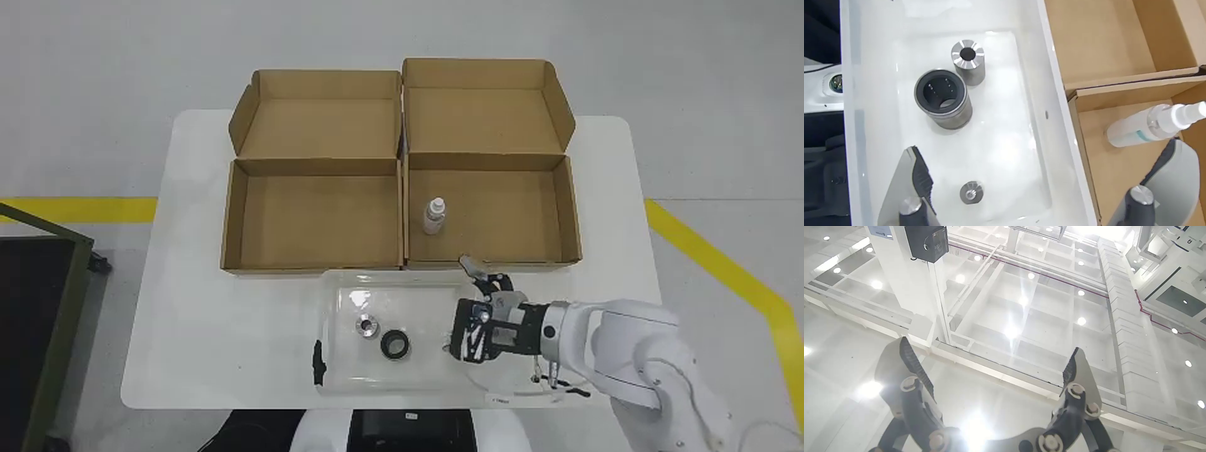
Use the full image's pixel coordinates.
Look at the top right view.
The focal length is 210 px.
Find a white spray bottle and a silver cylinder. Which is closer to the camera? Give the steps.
White spray bottle: at (1157, 124), depth: about 21.5 cm
Silver cylinder: at (968, 60), depth: about 24.5 cm
Compare the depths: 21.5 < 24.5
Closer to the camera: white spray bottle
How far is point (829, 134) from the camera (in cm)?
52.6
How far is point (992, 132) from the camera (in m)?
0.285
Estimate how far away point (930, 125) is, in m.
0.272
